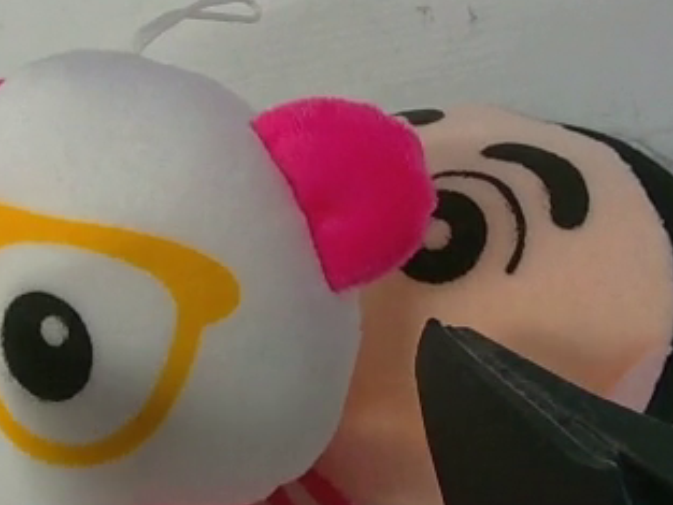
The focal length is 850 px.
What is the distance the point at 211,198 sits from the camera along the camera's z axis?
0.15 m

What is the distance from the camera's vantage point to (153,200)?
0.14m

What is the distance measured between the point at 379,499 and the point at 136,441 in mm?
76

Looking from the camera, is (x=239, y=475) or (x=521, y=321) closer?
(x=239, y=475)

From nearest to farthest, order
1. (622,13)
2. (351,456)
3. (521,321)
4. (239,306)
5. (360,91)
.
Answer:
(239,306) → (521,321) → (351,456) → (622,13) → (360,91)

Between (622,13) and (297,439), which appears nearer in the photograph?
(297,439)

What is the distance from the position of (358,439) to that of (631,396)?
0.187 feet

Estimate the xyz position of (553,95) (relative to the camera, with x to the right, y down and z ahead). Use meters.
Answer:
(0.067, -0.049, 0.277)

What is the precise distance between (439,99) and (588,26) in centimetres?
5.0

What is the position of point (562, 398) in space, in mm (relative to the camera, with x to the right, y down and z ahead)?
(27, 18, 109)

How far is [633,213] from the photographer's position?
0.18 metres

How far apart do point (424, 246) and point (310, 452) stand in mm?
52

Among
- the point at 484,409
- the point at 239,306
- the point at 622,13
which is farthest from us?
the point at 622,13

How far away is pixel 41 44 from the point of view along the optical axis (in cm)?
35.5

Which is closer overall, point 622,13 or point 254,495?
point 254,495

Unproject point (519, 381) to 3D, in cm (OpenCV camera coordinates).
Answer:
(2.3, 1.7, 11.6)

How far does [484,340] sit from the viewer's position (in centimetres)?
13.5

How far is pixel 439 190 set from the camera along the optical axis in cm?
19.3

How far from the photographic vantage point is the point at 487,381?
0.12m

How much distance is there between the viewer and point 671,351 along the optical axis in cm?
18.3

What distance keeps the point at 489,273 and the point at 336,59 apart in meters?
0.15

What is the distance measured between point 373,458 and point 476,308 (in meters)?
0.04

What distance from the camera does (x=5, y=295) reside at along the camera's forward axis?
15.2 cm
